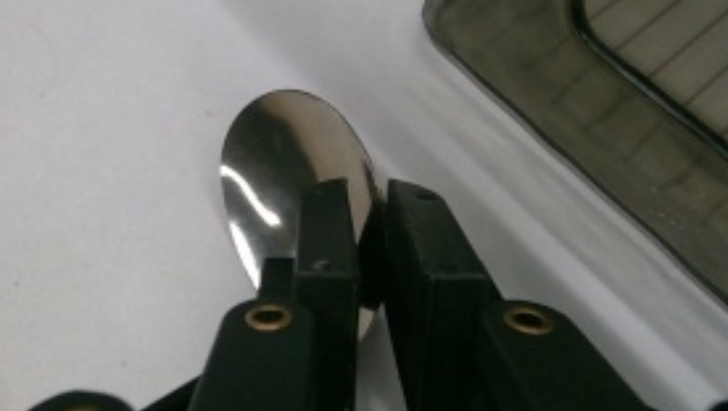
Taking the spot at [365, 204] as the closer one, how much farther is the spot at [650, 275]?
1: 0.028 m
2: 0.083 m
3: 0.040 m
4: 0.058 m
1: 0.028 m

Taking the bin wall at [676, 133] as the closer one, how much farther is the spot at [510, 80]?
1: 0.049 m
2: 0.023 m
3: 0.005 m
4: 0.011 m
2: 0.023 m

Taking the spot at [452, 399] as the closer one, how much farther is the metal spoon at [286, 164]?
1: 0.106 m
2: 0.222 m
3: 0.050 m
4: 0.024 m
4: 0.024 m

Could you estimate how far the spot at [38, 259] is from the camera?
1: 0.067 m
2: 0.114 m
2: 0.114 m

